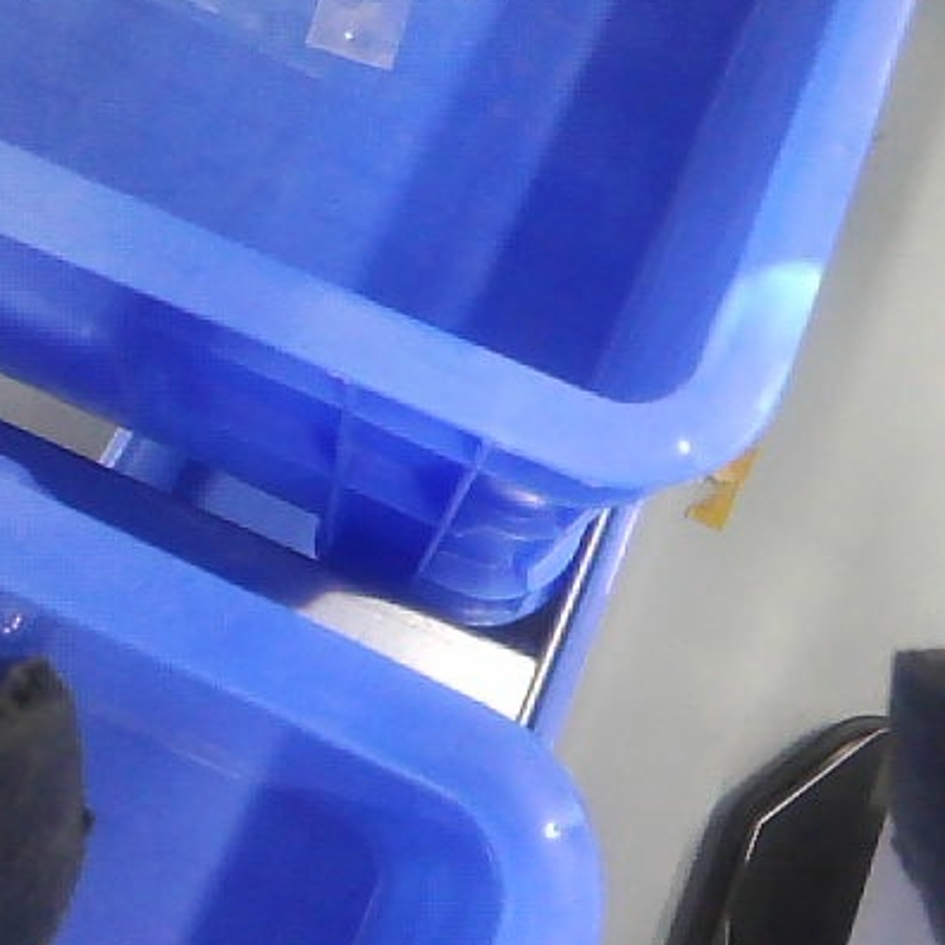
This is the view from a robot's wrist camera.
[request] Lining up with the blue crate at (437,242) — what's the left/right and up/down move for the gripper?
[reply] 0.9 cm to the left and 0.8 cm up
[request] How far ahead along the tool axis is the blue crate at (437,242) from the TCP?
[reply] 28.1 cm
